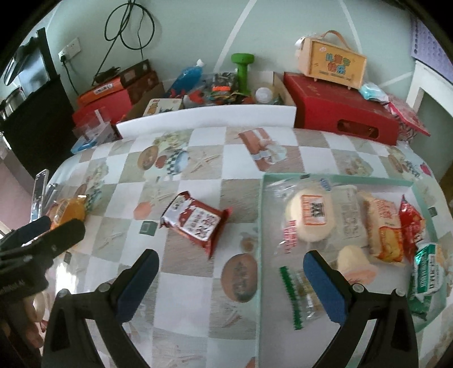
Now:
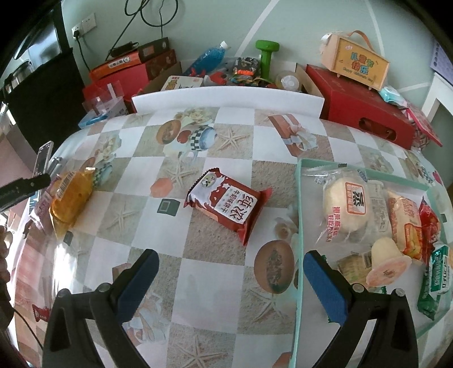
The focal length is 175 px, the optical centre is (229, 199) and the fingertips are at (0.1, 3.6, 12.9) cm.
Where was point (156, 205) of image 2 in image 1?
[138, 226]
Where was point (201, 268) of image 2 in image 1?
[176, 280]
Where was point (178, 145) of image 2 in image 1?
[156, 170]
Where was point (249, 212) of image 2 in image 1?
[211, 230]
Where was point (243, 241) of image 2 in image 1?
[209, 256]
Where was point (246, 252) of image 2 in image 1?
[214, 265]
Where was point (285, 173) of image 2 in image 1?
[252, 189]
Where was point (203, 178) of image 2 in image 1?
[174, 201]
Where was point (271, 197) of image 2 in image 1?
[236, 214]
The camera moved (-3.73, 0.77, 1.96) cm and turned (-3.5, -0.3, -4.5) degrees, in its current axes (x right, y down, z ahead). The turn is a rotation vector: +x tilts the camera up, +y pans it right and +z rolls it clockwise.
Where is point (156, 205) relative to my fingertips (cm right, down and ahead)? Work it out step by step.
In image 1: (138, 226)
Lens distortion: too large to triangulate
Depth ≈ 19.4 cm
Right of the camera ≈ -8.7 cm
Down from the camera ≈ 0.7 cm
Offset = (right, down, depth) - fingertips = (-8.7, 0.7, 19.4) - (0.1, 3.6, 12.9) = (-8.8, -2.9, 6.5) cm
Between the fingers? no
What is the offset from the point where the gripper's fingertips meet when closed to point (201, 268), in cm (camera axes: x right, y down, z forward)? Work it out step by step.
In image 1: (176, 280)
Lens distortion: too large to triangulate
Depth ≈ 15.6 cm
Right of the camera ≈ -2.7 cm
Down from the camera ≈ 6.6 cm
Offset = (right, down, depth) - fingertips = (-2.7, 6.6, 15.6) - (0.1, 3.6, 12.9) = (-2.8, 3.0, 2.7) cm
Between the fingers? no
